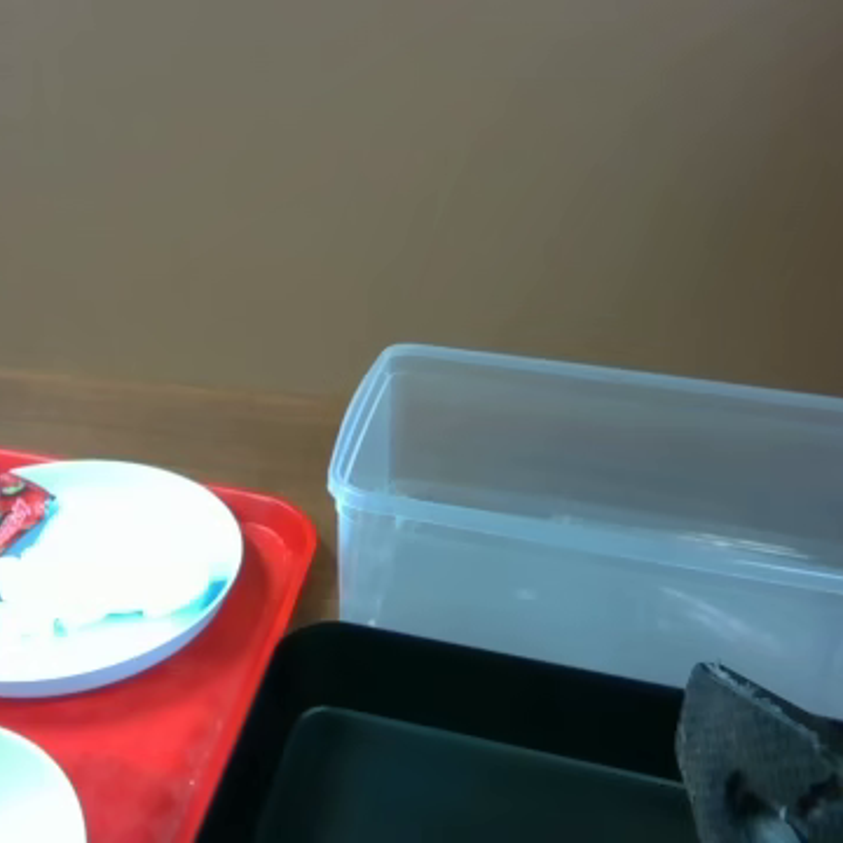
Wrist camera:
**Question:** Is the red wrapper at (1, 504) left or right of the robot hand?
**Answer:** Looks like left.

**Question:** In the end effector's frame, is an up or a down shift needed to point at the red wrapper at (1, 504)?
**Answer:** Shift down.

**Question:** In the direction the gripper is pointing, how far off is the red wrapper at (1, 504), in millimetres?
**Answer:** About 297 millimetres, forward only.

